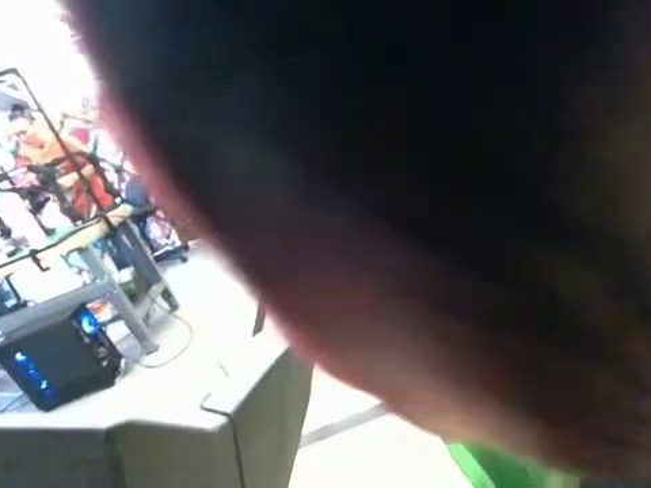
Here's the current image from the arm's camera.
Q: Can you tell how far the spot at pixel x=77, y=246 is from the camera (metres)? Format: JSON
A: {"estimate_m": 2.74}
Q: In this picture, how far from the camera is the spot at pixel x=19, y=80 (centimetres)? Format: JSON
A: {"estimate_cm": 326}
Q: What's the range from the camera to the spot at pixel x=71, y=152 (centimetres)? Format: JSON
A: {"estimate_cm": 328}
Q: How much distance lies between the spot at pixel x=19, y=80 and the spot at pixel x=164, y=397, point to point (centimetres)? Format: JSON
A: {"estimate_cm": 249}
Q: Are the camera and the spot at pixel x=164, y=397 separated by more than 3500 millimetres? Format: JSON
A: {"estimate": false}
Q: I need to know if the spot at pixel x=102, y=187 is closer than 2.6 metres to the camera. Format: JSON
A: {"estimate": false}
